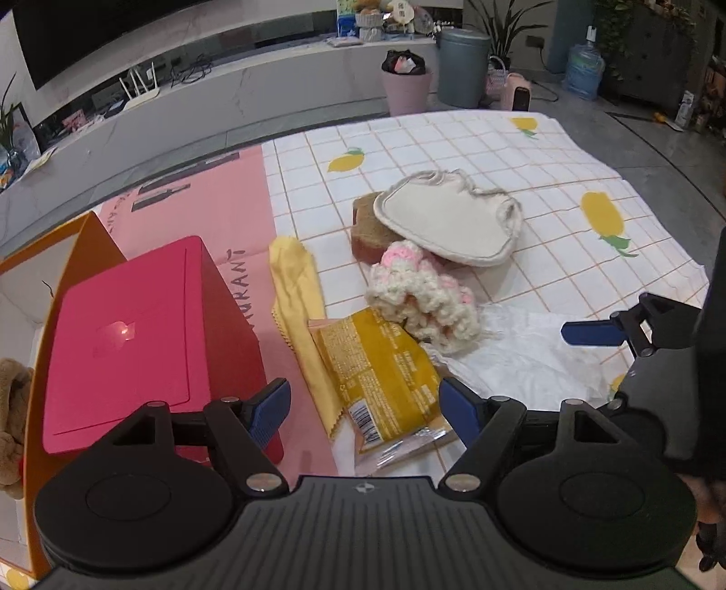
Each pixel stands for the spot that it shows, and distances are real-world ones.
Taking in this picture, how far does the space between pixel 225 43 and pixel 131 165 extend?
2.534 ft

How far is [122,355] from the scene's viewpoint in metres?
0.137

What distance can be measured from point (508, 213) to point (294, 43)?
171.0 centimetres

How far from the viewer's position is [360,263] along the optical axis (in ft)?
1.024

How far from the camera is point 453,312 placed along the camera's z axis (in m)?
0.212

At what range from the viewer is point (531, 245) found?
0.316m

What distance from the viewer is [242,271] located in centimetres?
31.6

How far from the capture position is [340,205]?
362 mm

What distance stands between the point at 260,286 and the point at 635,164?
1.850 meters

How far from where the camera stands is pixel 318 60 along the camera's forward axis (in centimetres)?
123.6

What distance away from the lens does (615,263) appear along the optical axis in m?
0.304

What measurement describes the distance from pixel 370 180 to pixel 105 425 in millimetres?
362

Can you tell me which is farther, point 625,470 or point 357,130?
point 357,130

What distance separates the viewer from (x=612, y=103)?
1693mm

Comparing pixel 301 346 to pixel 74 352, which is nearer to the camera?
pixel 74 352

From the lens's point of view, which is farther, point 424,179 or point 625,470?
point 424,179

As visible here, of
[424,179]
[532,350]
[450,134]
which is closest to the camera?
[532,350]

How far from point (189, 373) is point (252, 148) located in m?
0.430

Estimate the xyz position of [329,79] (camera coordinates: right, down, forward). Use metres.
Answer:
(-0.163, -1.046, 1.323)

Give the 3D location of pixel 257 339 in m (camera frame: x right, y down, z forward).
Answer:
(-0.089, 0.029, 0.272)

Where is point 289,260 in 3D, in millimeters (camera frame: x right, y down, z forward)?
(-68, -40, 302)

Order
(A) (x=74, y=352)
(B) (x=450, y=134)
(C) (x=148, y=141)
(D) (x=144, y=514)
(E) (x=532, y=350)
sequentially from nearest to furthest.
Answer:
(D) (x=144, y=514), (A) (x=74, y=352), (E) (x=532, y=350), (B) (x=450, y=134), (C) (x=148, y=141)

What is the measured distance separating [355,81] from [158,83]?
0.997 meters
